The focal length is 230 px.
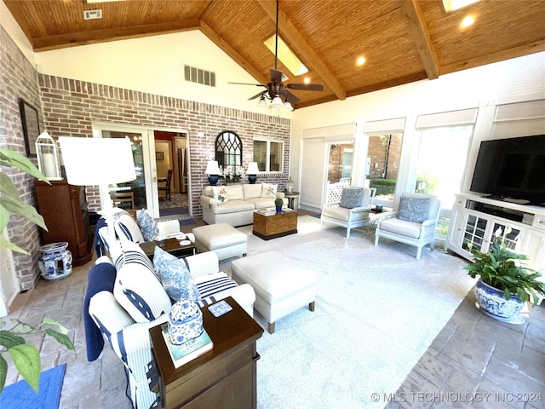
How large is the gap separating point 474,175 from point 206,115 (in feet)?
16.9

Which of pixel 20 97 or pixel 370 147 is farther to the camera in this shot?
pixel 370 147

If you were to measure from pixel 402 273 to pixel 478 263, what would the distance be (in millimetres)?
833

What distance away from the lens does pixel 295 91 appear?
6043mm

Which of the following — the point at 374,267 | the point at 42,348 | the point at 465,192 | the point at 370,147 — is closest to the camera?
the point at 42,348

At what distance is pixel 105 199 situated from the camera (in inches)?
65.0

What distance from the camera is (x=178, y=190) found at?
8602 mm

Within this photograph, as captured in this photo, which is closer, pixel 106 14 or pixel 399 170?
pixel 106 14

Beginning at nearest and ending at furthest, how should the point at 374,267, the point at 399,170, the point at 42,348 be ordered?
the point at 42,348
the point at 374,267
the point at 399,170

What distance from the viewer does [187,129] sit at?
5.09 metres

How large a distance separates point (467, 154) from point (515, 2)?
73.7 inches

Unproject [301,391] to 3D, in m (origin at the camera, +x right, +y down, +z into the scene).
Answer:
(0.19, 1.22, 1.51)

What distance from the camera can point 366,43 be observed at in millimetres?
3900

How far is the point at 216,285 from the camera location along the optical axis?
186cm

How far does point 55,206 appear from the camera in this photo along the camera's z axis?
277cm

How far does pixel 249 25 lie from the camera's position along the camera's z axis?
14.3 feet

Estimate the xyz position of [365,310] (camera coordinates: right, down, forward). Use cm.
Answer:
(92, 105, 227)

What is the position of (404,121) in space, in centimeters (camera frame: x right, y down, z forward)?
(252, -158, 437)

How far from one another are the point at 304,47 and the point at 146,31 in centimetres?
287

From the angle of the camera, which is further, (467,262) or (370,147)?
(370,147)

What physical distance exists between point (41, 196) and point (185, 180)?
18.6ft

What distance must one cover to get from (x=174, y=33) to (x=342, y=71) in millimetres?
3458

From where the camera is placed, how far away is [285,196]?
6.02 meters
